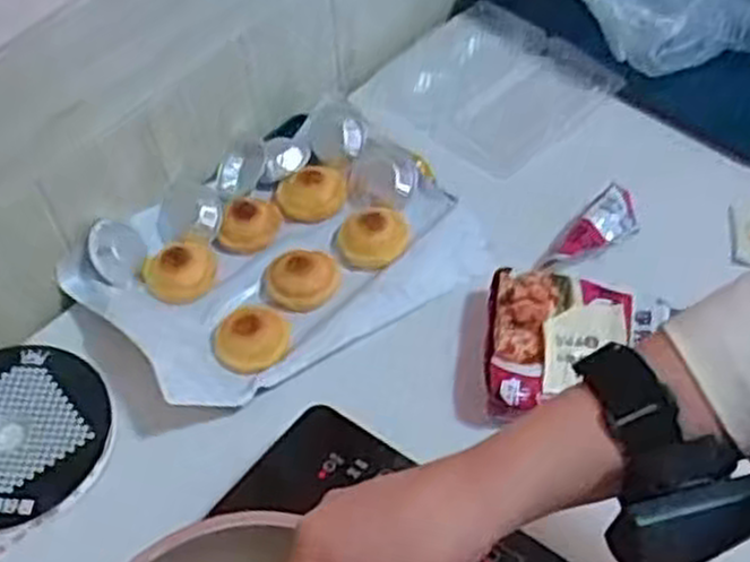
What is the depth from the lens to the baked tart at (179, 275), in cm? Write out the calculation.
Edge pixels: (141, 271), (217, 271)
True size across the view ~ 7.0 cm
Size in the image = 217 - 141 = 76 px
Focal length ~ 900 px
Depth = focal length * true size / size in the image = 900 * 7.0 / 76 = 82.9 cm
